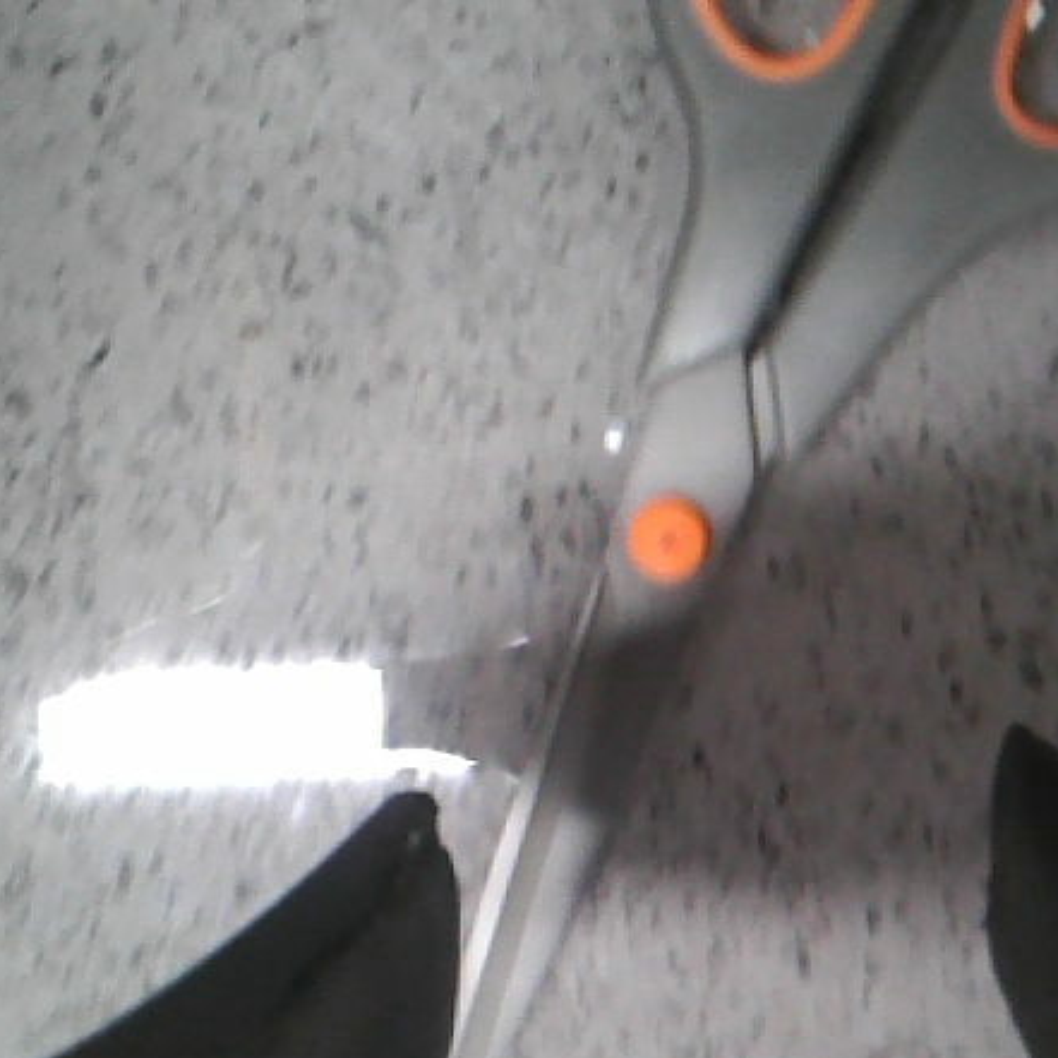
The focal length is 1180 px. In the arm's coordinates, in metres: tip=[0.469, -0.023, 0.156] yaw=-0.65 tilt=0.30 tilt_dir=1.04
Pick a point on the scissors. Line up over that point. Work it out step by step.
Scissors: at (867, 157)
Going straight down, the gripper lands at: (746, 768)
Error right in the picture ≈ 0.017 m
Error up in the picture ≈ 0.077 m
Picture right, in the arm's axes = (cos(yaw), sin(yaw)) = (cos(-0.65), sin(-0.65)) = (0.796, -0.605)
Picture up, in the arm's axes = (-sin(yaw), cos(yaw)) = (0.605, 0.796)
Move = error right · picture right + error up · picture up = 0.017 · (0.796, -0.605) + 0.077 · (0.605, 0.796) = (0.060, 0.051) m
Target = tip + move = (0.469, -0.023) + (0.060, 0.051) = (0.529, 0.028) m
Distance to move = √(0.060² + 0.051²) = 0.079 m
Lined up to begin with (within 0.02 m)? 0.079 ≥ 0.02, so no
